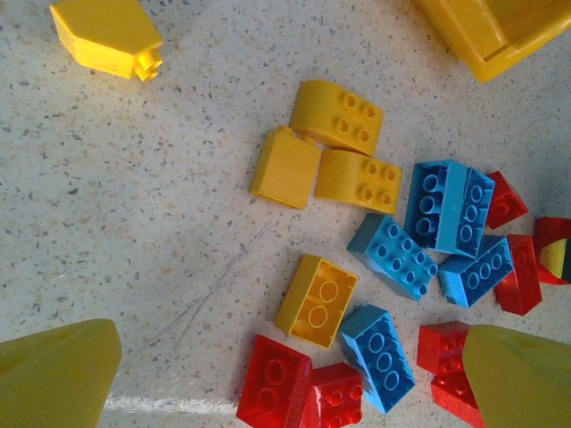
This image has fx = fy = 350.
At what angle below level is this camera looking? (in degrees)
63 deg.
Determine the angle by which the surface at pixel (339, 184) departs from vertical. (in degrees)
49 deg.
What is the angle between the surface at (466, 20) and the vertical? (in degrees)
44 deg.
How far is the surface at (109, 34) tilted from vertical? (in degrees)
89 deg.
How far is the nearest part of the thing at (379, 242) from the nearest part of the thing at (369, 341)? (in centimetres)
1.8 centimetres.
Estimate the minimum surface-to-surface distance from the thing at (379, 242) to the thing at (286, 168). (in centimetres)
4.9 centimetres.
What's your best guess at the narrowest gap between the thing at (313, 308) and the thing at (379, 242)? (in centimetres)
1.4 centimetres.
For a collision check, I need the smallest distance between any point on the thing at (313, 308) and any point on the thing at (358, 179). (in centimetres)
3.5 centimetres.
